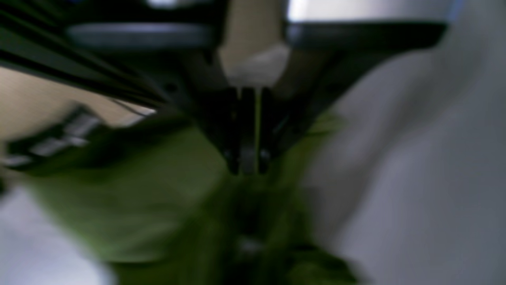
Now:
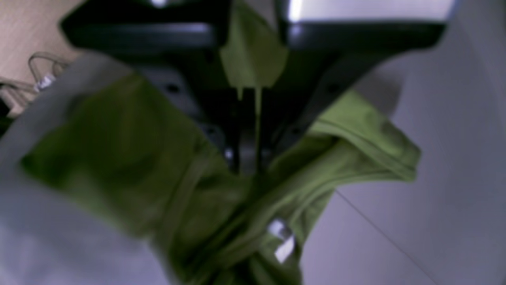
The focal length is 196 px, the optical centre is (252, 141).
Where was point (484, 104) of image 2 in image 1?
out of view
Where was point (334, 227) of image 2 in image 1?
[400, 252]
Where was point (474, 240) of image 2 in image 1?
out of view
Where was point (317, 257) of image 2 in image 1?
[379, 270]
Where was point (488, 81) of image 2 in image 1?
out of view
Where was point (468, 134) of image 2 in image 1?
out of view
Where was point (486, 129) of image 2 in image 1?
out of view
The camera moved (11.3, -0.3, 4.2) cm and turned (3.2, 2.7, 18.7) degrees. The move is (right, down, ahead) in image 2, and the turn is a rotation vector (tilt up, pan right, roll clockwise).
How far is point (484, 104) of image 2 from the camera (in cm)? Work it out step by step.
In image 1: out of view, so can't triangulate
Depth by eye: about 26.8 cm
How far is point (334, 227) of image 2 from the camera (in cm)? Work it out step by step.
In image 1: (400, 252)
Lens distortion: too large to triangulate
Depth by eye: about 20.5 cm
